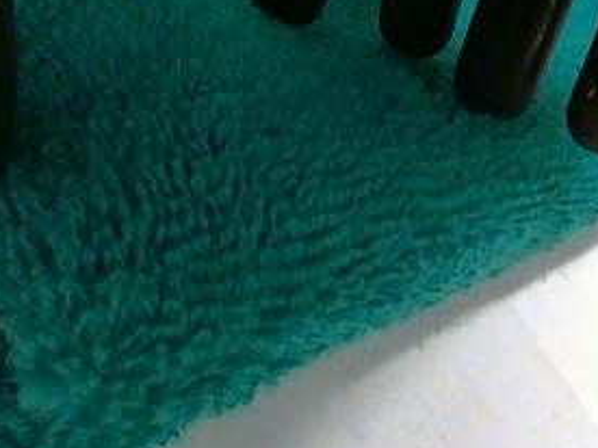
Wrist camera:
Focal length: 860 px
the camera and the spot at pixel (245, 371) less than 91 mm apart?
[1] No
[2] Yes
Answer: [1]
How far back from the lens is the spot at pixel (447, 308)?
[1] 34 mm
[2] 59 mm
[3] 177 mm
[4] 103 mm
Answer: [3]
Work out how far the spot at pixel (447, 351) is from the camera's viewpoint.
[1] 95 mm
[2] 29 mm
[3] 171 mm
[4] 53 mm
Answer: [3]
